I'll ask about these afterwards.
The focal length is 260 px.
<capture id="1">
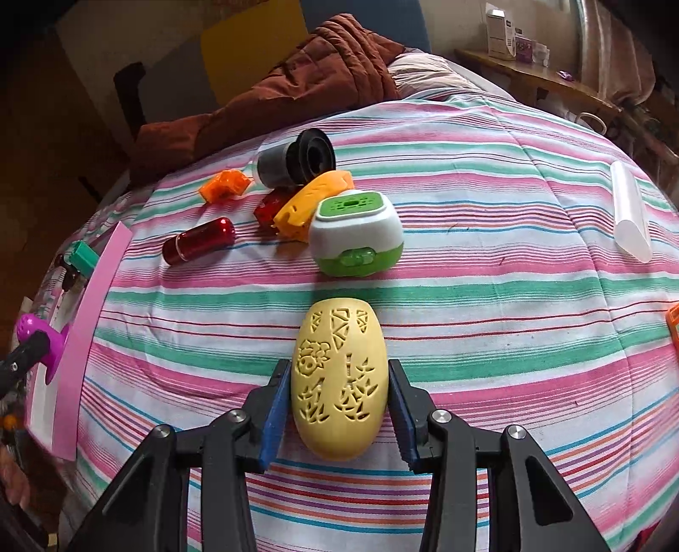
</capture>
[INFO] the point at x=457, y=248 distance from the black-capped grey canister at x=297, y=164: 0.136 m
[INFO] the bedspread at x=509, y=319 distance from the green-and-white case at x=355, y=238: 0.098 m
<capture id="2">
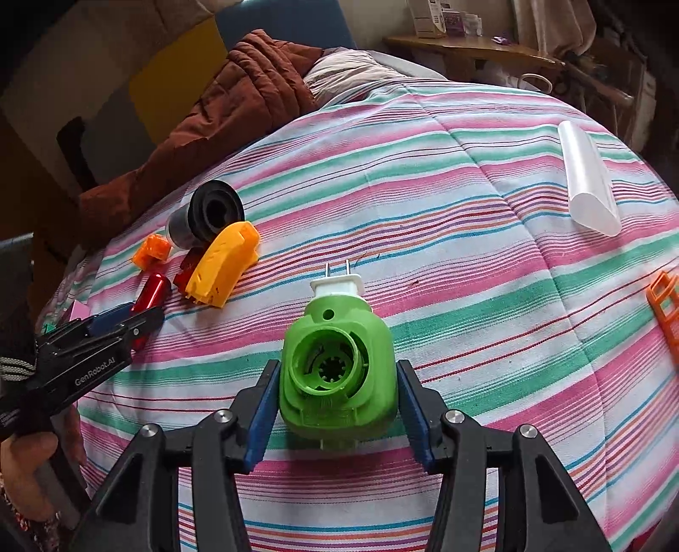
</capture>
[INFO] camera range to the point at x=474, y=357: 0.115 m
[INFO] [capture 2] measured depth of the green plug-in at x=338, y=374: 0.103 m
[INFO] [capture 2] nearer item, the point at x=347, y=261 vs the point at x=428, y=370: the point at x=428, y=370
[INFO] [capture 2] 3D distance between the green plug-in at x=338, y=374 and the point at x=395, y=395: 0.025 m
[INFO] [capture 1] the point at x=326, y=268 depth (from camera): 0.137 m
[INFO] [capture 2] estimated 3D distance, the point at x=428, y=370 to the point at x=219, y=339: 0.133 m
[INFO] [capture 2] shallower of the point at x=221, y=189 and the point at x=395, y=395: the point at x=395, y=395
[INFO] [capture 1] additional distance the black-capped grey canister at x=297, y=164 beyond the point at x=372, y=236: 0.064 m
